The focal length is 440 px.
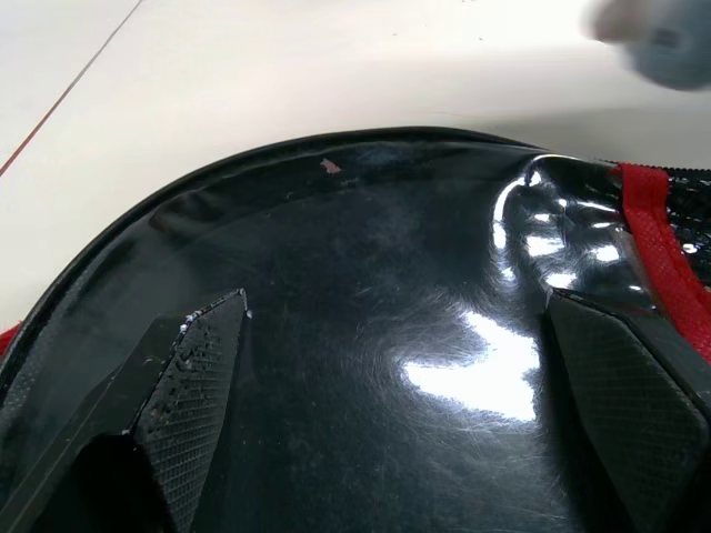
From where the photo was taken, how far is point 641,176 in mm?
115

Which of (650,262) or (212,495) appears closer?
(212,495)

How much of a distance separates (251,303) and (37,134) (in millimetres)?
151

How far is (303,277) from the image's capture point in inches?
4.57

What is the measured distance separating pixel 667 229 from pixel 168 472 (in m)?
0.125

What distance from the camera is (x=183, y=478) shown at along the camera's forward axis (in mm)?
66

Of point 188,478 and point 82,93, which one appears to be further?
point 82,93

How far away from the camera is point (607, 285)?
10.7 centimetres

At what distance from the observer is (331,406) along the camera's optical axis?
0.299 feet

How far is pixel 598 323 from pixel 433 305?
1.47 inches

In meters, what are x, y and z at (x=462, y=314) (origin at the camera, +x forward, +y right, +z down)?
(0.105, 0.026, 0.011)

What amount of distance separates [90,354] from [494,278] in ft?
0.329

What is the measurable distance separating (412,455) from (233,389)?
0.042 metres

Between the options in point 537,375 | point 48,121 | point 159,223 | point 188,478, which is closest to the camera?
point 188,478

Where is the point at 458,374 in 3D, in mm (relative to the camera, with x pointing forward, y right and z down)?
(96, 23, 23)

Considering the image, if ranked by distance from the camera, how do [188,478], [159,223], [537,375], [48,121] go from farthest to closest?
1. [48,121]
2. [159,223]
3. [537,375]
4. [188,478]

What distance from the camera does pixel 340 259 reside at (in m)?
0.119

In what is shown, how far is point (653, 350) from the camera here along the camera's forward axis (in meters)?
0.066

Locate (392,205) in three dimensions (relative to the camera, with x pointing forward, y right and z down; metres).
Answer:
(0.128, 0.011, -0.018)

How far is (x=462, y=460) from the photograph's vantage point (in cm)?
8.6

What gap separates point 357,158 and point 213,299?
0.223ft

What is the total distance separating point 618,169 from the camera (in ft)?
0.387
